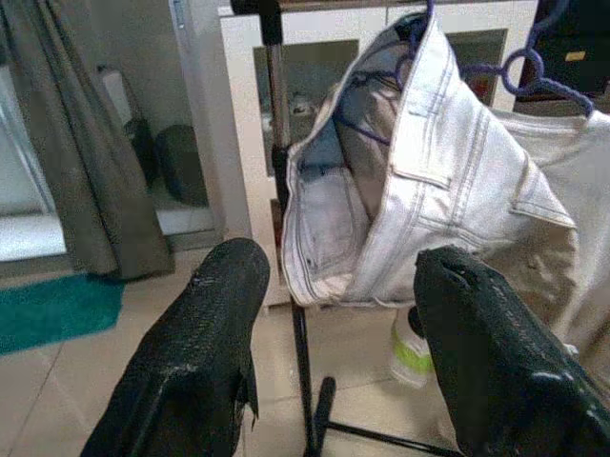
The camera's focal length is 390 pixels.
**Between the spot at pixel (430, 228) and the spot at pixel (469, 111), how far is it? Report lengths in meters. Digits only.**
0.103

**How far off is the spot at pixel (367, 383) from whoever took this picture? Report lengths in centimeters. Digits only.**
103.3

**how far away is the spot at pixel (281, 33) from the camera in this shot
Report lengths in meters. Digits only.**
0.403

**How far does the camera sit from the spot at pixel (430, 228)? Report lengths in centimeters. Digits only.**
33.9

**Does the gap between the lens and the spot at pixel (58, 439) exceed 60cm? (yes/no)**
Yes.

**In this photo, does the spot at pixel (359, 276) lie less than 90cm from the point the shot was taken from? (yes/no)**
Yes.

